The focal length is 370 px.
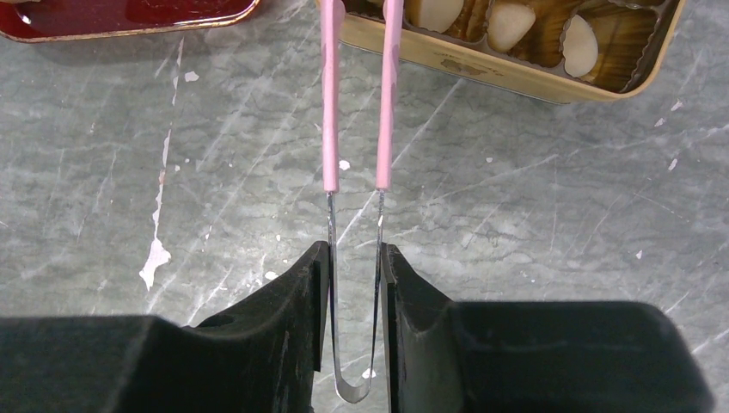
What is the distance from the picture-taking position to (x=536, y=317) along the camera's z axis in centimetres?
3.4

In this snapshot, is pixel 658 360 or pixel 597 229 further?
pixel 597 229

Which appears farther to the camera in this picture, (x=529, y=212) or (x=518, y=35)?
(x=529, y=212)

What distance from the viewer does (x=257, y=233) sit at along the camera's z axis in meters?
0.259

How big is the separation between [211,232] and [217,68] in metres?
0.109

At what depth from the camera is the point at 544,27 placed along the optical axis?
21.4cm

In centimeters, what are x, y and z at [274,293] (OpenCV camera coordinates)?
(-2.4, 2.2, 9.2)

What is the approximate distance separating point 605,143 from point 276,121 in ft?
0.728

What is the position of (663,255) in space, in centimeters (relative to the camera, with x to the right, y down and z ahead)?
(21.3, 3.7, 27.0)

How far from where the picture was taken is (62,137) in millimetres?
243

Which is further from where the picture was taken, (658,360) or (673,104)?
(673,104)

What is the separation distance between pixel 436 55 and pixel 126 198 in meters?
0.222

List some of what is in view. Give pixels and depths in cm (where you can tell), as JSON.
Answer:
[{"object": "tweezers", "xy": [330, 129], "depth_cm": 14.0}, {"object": "gold rectangular tin", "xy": [481, 64], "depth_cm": 20.0}, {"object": "dark red tray", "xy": [129, 16]}]

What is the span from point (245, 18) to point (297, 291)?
0.662 ft

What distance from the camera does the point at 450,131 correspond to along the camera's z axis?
248mm

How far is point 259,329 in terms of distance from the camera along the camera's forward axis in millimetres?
63

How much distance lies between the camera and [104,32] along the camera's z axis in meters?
0.224

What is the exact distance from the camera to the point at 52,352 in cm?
3.2
